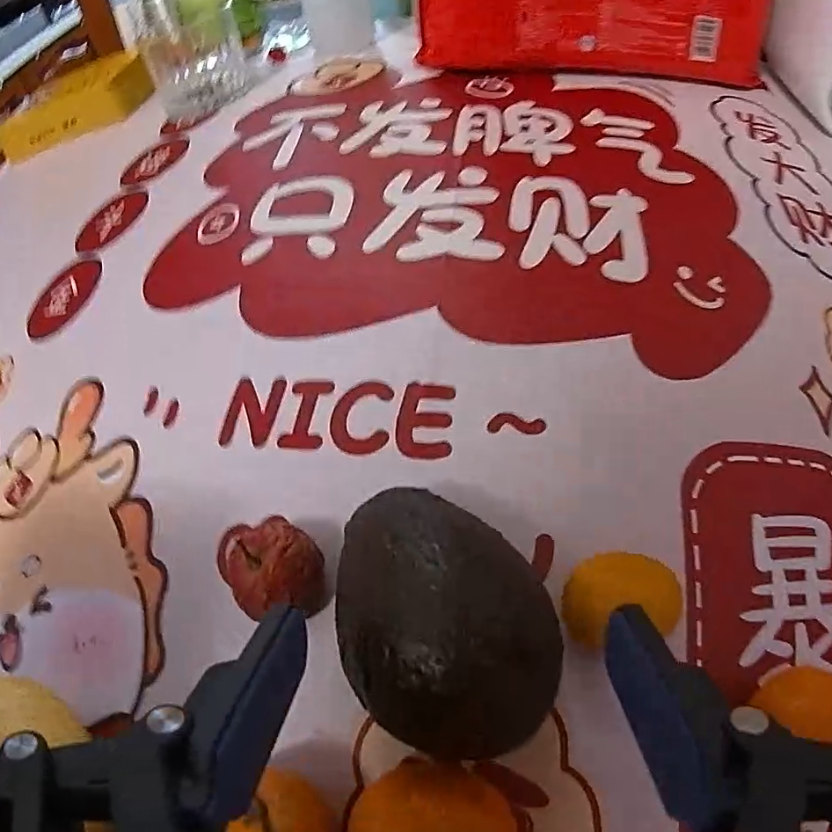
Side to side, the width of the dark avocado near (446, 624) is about 56 mm.
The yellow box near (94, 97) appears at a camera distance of 318 mm.
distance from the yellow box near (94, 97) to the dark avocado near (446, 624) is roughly 539 mm
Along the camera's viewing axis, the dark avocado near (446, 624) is 116 mm out.
